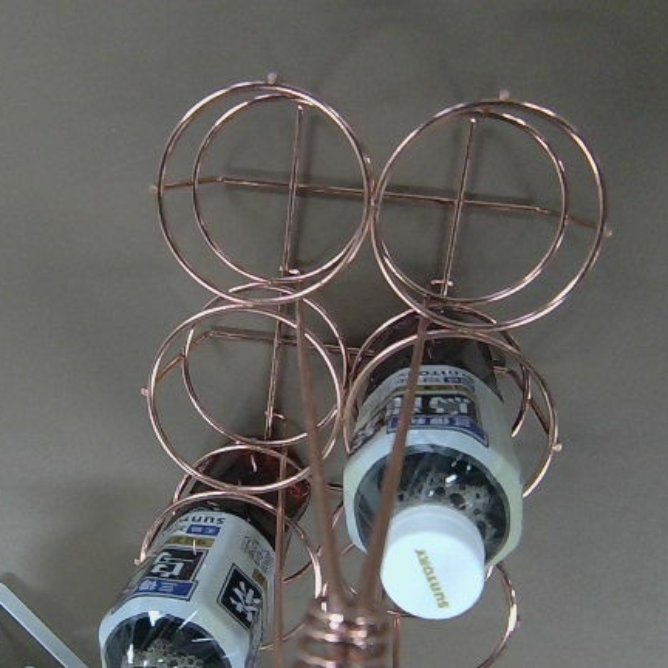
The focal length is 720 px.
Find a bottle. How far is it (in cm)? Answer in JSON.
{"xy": [183, 630], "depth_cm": 27.7}
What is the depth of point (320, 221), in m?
0.396
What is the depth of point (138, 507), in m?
0.462
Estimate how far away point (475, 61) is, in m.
0.362
